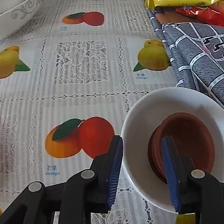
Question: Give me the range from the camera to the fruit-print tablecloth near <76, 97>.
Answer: It's roughly 8.9 inches from the lens.

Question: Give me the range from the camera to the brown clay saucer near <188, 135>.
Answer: It's roughly 6.2 inches from the lens.

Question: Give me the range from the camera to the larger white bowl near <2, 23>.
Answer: It's roughly 8.7 inches from the lens.

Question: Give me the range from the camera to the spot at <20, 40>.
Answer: It's roughly 10.7 inches from the lens.

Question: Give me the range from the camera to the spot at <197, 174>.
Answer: It's roughly 2.9 inches from the lens.

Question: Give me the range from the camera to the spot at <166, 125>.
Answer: It's roughly 5.9 inches from the lens.

